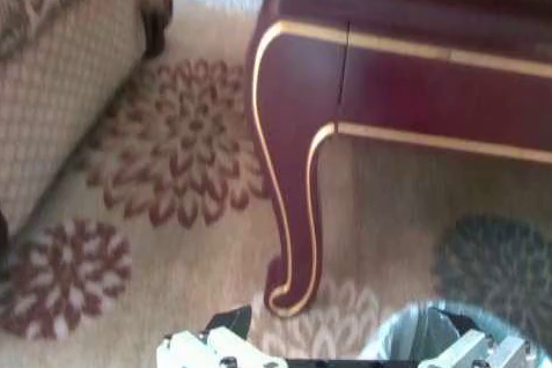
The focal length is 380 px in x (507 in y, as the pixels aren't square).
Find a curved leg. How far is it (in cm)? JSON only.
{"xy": [295, 72], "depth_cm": 48.1}
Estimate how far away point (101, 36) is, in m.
0.851
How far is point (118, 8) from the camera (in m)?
0.912
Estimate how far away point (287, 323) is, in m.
0.724
